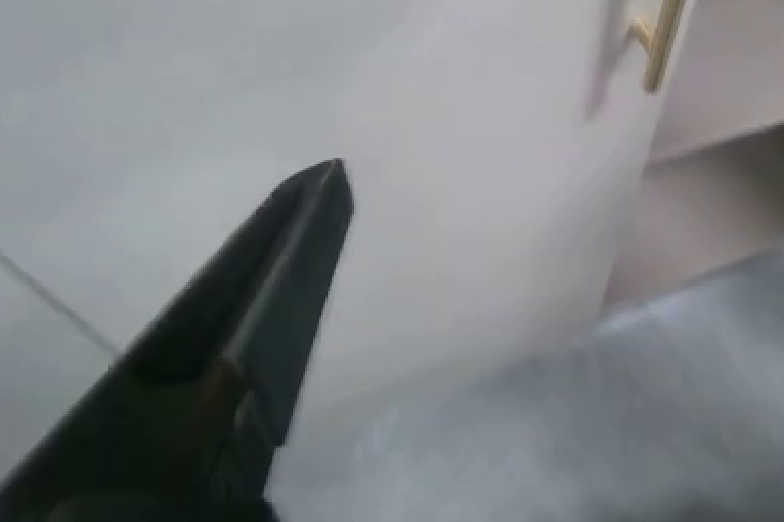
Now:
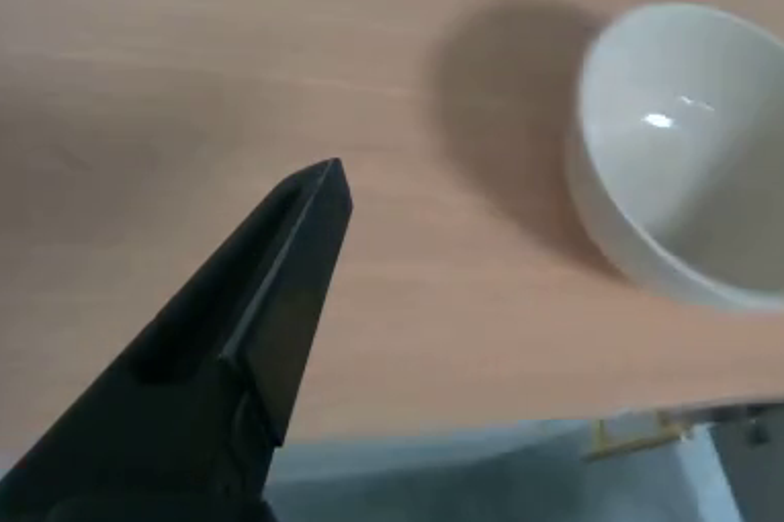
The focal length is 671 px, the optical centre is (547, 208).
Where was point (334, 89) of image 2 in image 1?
out of view
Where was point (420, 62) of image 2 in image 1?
out of view
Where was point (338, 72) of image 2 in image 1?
out of view
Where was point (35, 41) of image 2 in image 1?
out of view
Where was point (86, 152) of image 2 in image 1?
out of view
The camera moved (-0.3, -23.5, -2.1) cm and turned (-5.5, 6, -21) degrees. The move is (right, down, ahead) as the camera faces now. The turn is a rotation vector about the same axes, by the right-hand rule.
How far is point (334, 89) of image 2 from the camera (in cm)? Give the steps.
In image 1: out of view, so can't triangulate
Estimated depth: about 29.1 cm
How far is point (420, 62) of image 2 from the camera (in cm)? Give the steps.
In image 1: out of view, so can't triangulate
Estimated depth: about 31.1 cm
